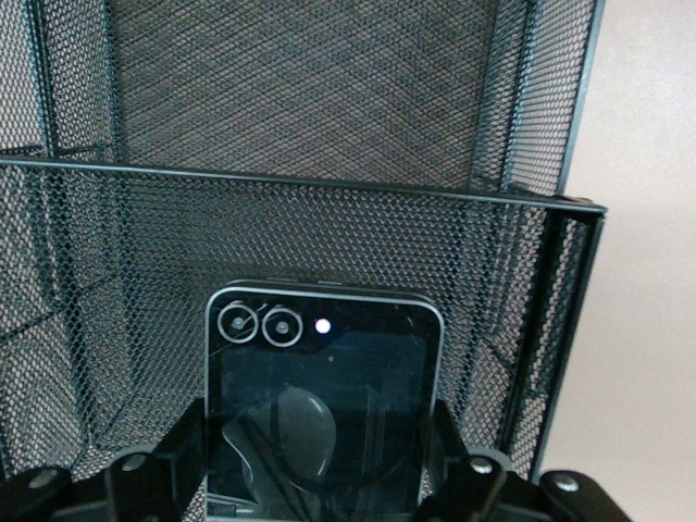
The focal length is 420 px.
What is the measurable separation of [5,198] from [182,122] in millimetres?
123

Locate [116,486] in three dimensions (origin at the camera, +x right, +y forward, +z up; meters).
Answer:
(-0.057, 0.102, -0.055)

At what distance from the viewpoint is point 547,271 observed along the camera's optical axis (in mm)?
170

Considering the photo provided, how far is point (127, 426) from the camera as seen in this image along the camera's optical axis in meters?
0.297

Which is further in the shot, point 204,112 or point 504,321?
point 204,112

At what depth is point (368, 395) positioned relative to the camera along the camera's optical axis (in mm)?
135

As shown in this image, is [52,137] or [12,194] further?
[52,137]

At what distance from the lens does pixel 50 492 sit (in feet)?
0.322

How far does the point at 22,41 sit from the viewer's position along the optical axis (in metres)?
0.197

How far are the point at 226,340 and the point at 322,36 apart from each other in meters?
0.212

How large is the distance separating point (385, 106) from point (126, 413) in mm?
286

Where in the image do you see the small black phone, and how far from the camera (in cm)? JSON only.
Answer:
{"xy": [322, 418], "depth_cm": 13.6}

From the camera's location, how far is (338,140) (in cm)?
28.1

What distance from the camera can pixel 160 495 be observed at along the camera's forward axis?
95 mm

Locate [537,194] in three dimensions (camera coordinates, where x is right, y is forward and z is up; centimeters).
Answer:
(8.3, 18.5, 3.0)

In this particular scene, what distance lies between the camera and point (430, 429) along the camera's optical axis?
0.136 m

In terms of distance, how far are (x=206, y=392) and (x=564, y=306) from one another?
138 mm

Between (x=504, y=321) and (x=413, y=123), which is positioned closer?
(x=504, y=321)
